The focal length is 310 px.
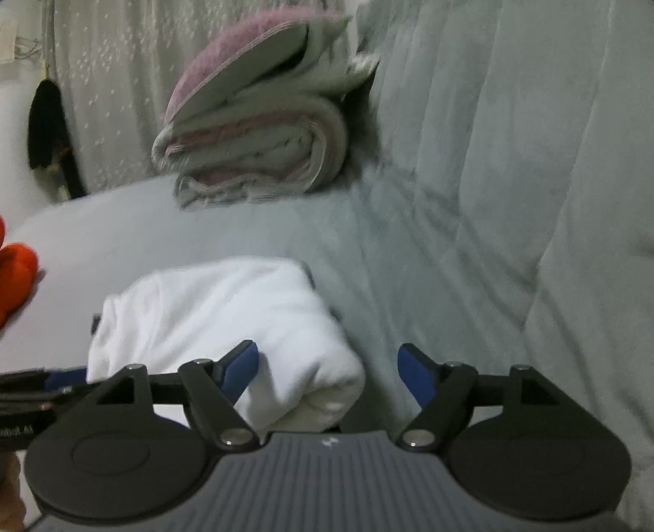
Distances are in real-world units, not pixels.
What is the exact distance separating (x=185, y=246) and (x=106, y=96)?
2029 millimetres

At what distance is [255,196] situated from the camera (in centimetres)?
71.2

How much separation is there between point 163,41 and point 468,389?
2459 millimetres

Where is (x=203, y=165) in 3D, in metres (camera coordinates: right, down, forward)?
(-0.307, -0.250, 0.703)

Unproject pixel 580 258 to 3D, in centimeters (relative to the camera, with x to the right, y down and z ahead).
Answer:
(13.1, -0.5, 12.1)

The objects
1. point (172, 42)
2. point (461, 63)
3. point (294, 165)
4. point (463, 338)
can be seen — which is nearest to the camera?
point (463, 338)

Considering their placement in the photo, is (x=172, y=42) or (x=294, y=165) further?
(x=172, y=42)

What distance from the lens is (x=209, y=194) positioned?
0.728 m

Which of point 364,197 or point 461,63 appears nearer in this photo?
point 461,63

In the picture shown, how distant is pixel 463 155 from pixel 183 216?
2.063 feet

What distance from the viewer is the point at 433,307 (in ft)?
0.849

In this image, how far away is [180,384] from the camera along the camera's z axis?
77 millimetres

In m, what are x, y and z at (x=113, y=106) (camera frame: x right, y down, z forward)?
(-1.519, -1.137, 1.598)

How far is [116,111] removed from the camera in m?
1.621

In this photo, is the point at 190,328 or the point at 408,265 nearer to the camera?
the point at 190,328

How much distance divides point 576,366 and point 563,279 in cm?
4.8

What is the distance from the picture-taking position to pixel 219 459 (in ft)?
0.164

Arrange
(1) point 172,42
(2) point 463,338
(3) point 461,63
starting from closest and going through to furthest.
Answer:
1. (2) point 463,338
2. (3) point 461,63
3. (1) point 172,42

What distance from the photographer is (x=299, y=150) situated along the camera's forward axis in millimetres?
689

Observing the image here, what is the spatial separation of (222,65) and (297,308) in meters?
0.583

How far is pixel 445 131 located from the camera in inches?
12.04

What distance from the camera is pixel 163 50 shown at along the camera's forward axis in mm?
1548

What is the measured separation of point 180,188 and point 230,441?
2.726ft
